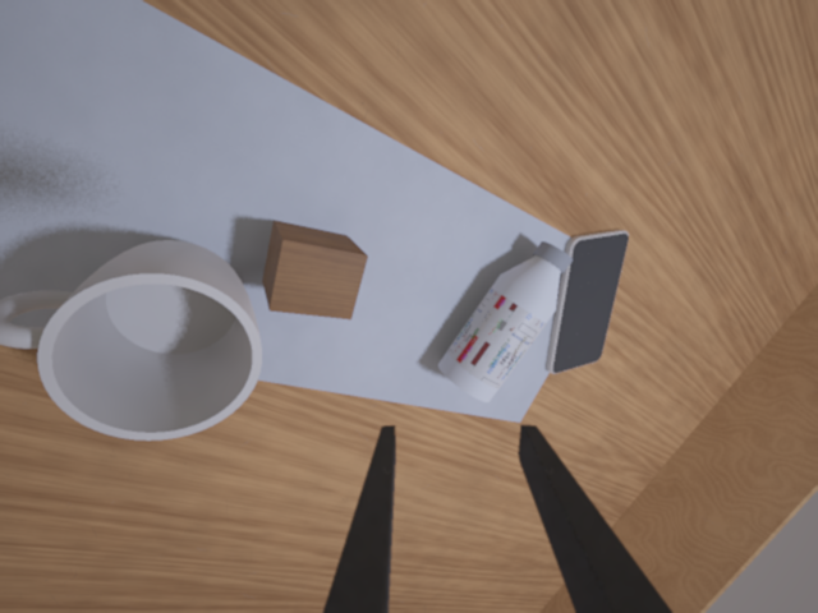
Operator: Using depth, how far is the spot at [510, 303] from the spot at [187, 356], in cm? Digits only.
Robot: 24
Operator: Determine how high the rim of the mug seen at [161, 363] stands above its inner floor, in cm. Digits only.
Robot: 8
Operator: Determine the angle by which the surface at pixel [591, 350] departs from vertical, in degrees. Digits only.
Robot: 90
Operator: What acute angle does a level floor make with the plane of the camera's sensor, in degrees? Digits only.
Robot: 34
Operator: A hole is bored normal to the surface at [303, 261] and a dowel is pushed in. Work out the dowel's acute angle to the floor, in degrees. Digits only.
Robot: 90
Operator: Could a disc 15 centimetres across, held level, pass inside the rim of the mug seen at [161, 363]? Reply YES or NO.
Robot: NO
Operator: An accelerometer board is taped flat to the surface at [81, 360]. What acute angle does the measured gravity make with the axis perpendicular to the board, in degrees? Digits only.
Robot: 88
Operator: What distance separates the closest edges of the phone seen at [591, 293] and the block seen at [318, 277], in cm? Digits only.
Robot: 21
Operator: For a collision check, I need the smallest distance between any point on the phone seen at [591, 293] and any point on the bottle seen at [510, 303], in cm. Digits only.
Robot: 3
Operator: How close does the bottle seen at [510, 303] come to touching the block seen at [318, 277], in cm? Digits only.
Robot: 11
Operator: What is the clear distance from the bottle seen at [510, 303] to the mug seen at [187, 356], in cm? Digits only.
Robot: 16
